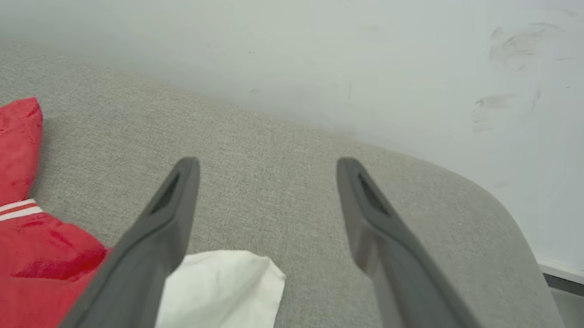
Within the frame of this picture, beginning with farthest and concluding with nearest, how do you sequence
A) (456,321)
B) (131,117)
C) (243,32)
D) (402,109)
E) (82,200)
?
(402,109), (243,32), (131,117), (82,200), (456,321)

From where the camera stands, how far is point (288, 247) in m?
0.264

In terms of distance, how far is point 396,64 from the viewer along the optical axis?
1.668 ft

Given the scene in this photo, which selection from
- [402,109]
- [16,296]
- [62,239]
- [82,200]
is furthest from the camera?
[402,109]

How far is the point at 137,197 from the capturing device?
251mm

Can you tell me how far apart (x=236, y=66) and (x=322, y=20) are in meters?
0.151

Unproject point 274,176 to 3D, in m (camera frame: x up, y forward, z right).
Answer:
(-0.011, 0.314, -0.016)

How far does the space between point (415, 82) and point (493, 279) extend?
0.998ft

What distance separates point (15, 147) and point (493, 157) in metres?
0.647

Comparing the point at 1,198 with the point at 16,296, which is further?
the point at 1,198

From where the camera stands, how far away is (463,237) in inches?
13.38

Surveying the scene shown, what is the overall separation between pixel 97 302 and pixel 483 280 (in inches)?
12.75

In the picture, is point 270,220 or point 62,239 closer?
point 62,239

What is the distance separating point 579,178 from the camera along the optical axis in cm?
60.9

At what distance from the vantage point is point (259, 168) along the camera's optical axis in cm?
31.5

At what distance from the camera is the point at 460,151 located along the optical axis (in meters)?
0.598

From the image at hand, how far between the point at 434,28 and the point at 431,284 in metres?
0.477

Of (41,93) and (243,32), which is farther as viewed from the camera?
(243,32)

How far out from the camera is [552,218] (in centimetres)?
68.2

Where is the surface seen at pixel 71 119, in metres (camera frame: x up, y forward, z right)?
(0.039, 0.287, -0.194)

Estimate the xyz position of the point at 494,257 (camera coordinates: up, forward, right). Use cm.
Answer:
(-8.6, 33.7, 18.7)

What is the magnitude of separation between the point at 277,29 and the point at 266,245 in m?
0.346

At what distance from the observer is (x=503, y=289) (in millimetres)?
312
